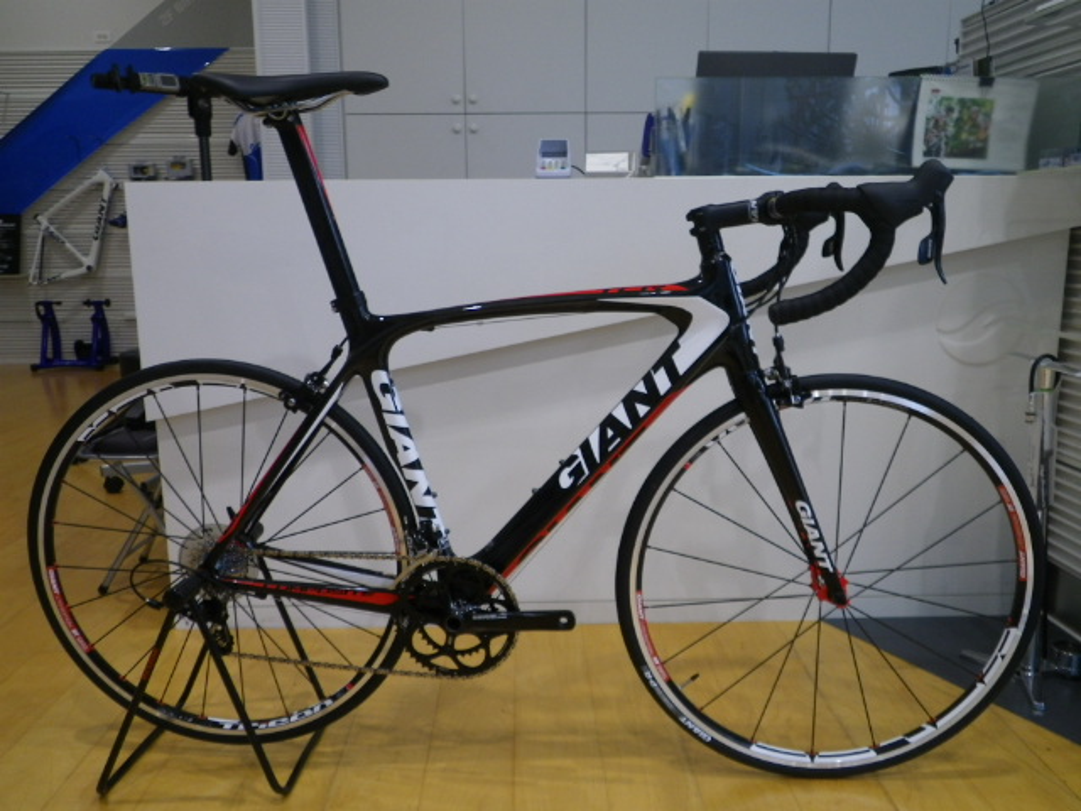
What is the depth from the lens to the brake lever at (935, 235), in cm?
104.8
